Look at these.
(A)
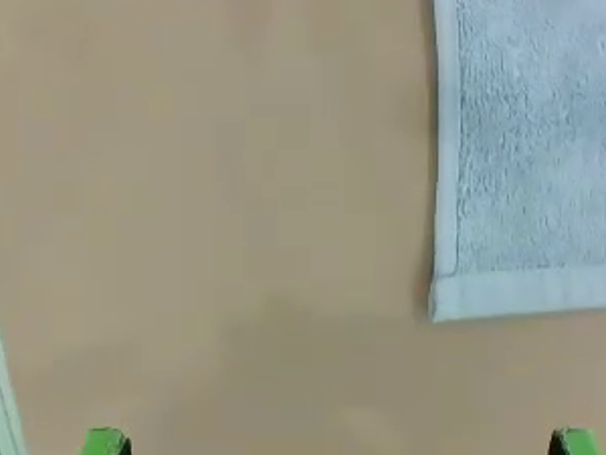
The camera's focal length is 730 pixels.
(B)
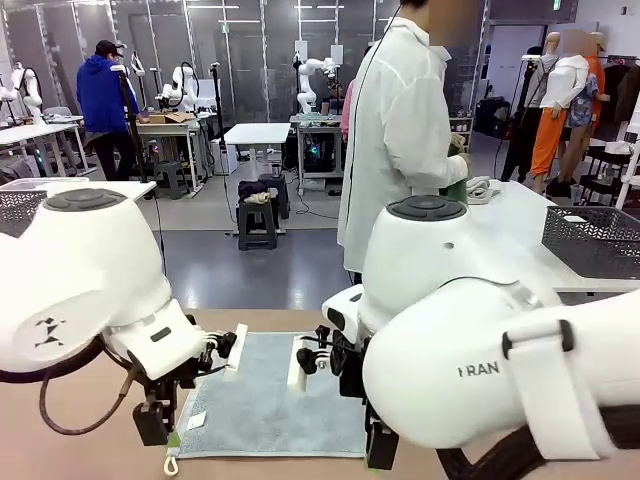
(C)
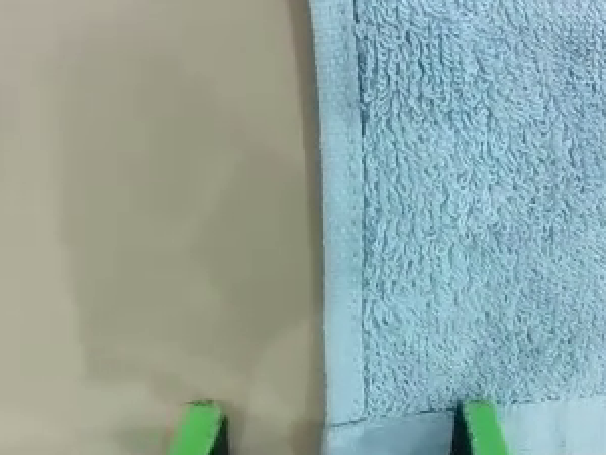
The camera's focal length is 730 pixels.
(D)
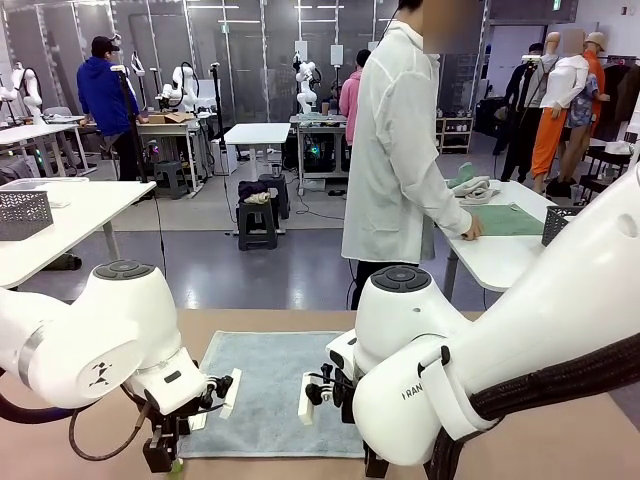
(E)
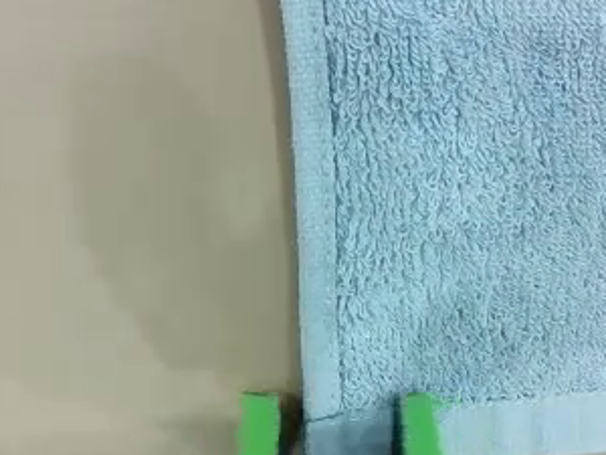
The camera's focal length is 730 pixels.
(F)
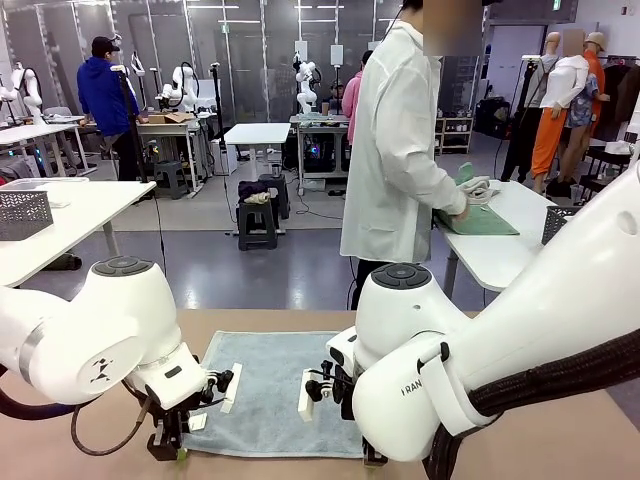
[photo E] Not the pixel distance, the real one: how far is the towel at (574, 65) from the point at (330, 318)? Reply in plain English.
It's about 7.0 cm.
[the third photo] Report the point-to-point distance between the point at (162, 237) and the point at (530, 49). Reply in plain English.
approx 7.7 cm
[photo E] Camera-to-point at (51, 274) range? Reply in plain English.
Approximately 13.9 cm.
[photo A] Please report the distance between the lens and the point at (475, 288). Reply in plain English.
Close to 26.5 cm.
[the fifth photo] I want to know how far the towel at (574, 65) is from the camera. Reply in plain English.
It's roughly 13.4 cm from the lens.
